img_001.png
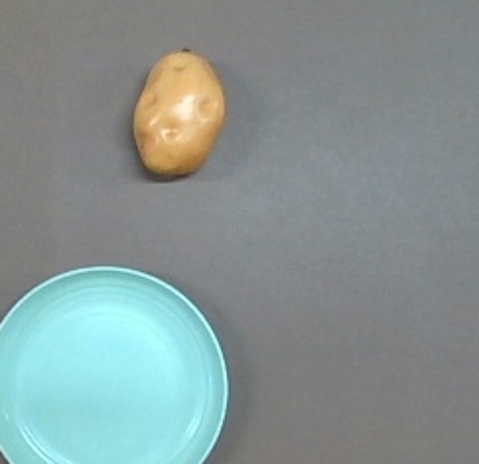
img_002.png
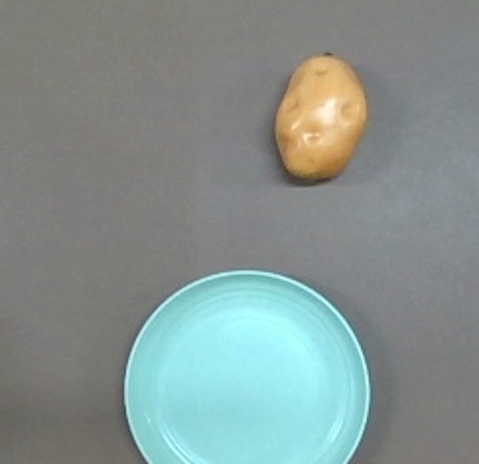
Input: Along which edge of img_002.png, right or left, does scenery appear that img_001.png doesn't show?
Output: left
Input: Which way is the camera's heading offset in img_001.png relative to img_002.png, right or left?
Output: right
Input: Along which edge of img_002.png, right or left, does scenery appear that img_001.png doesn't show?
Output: left
